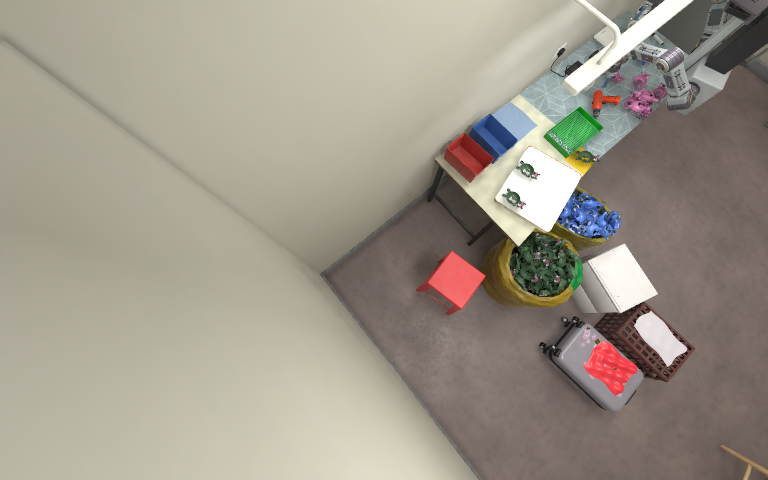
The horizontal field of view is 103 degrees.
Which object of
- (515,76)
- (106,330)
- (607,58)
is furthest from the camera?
(515,76)

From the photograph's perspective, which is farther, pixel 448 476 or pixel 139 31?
pixel 448 476

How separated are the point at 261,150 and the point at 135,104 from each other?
0.323 m

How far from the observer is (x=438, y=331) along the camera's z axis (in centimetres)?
230.6

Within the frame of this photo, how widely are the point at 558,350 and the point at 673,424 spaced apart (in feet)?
3.256

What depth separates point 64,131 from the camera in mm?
361

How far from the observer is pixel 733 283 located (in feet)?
7.874

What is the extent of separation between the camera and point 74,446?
148 millimetres

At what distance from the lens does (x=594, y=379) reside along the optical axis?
202.4 cm

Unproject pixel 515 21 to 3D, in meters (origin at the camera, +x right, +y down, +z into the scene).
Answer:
(0.532, -0.883, 1.256)

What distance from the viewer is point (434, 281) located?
76.79 inches

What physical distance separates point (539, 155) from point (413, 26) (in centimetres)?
133.2

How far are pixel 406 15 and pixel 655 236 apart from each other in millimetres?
2760

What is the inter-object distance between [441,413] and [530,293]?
41.31 inches

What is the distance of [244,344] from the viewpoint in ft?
1.263

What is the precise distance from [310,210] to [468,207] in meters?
1.576

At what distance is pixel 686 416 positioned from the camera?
216.4 cm

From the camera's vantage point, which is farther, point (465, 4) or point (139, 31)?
point (465, 4)

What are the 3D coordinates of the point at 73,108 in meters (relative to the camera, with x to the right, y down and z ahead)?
(-0.432, -0.183, 0.432)

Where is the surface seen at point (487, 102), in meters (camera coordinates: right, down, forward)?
(0.601, -0.799, 1.805)

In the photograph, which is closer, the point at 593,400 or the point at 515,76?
the point at 515,76

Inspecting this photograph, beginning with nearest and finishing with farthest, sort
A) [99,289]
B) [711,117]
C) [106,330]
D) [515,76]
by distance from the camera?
[106,330] → [99,289] → [515,76] → [711,117]

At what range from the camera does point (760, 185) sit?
2610mm
